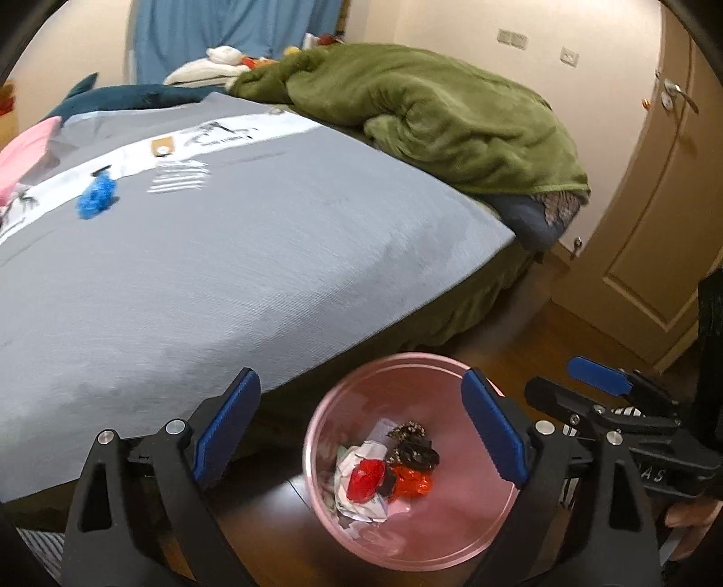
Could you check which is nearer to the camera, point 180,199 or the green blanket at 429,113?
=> Point 180,199 is closer to the camera.
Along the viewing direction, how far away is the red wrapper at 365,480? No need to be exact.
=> 339 mm, roughly.
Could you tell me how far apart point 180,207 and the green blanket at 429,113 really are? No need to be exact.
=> 380 mm
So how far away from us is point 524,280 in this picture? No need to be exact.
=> Somewhere near 972 mm.
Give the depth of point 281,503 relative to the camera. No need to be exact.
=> Roughly 366 mm.
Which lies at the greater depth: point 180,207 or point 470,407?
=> I think point 180,207.
